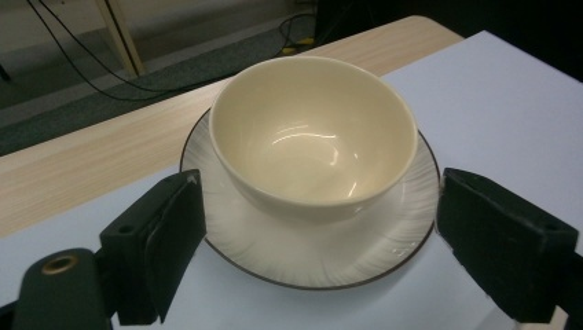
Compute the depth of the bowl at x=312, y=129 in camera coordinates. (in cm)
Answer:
24.8 centimetres
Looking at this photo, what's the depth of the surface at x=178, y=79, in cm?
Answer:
128.6 centimetres
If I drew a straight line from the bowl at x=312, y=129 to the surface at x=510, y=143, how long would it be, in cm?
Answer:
18.5 centimetres
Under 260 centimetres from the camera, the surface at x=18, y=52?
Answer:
yes
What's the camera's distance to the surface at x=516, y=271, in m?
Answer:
0.069 metres
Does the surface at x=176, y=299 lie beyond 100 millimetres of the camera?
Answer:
yes
